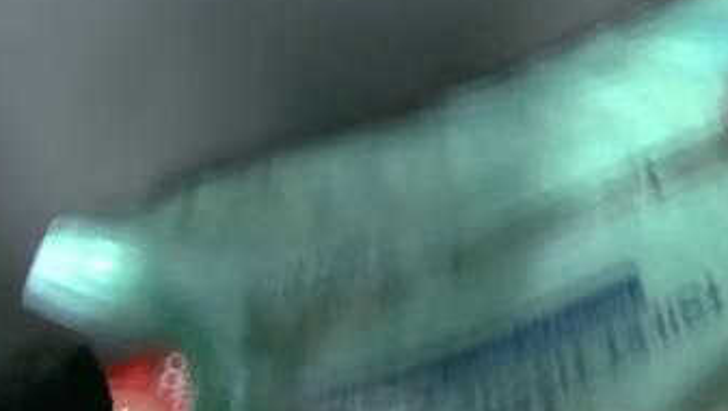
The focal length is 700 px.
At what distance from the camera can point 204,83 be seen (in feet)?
0.35

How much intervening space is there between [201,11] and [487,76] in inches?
1.72

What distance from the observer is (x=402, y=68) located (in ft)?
0.35

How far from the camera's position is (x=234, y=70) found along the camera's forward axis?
10.7cm

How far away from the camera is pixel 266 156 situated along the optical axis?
0.12 meters

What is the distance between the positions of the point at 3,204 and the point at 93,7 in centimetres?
3.5

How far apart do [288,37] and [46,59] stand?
1.35 inches

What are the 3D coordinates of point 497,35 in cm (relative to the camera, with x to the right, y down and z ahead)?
(2.1, -2.6, 10.5)

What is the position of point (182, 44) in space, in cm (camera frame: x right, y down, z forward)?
(-2.6, -2.4, 10.5)

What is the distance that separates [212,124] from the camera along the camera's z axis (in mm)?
111

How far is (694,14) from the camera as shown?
0.10 metres

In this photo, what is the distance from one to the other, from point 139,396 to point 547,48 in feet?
0.29

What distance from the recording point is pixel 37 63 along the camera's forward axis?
10.6cm

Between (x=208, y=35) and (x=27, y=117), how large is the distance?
3.0 cm

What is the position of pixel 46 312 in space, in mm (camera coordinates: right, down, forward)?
(-52, 17, 126)

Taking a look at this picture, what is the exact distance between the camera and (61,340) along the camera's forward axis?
0.13m

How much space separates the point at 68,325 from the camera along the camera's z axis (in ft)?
0.41
